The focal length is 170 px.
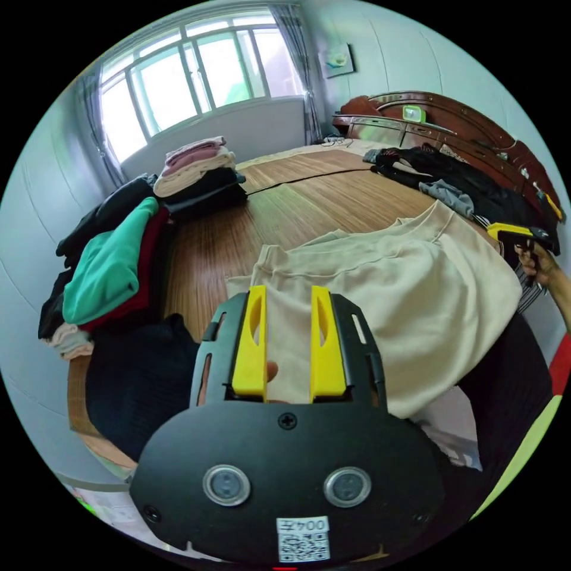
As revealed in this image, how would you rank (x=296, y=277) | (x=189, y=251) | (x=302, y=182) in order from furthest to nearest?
(x=302, y=182)
(x=189, y=251)
(x=296, y=277)

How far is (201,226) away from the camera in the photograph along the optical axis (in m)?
1.321

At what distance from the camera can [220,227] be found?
1.244 m

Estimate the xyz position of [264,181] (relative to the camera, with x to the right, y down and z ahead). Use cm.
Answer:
(-30.0, -135.3, 177.5)

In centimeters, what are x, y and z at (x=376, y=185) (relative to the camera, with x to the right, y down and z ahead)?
(89.4, -108.6, 136.5)

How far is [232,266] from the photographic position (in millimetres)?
933

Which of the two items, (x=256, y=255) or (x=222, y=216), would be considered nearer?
(x=256, y=255)

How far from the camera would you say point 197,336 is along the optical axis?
2.287 feet

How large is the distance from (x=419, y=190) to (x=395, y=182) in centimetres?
28.2

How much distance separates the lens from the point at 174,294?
89.0 cm

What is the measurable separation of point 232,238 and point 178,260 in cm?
46.7

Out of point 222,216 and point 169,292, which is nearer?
point 169,292

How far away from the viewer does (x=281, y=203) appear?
130.9 cm

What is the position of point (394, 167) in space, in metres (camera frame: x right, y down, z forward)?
(1.294, -1.532, 1.472)

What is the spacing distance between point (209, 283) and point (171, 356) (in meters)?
0.461

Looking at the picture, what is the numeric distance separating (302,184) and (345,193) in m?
0.485

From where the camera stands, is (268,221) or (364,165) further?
(364,165)

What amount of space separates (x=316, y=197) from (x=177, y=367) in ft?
4.938

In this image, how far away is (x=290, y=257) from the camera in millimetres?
786

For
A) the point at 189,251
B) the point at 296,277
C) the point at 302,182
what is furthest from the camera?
the point at 302,182

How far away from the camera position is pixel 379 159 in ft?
5.373

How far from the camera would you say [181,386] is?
1.595ft

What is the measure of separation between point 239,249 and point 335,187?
113.9 centimetres
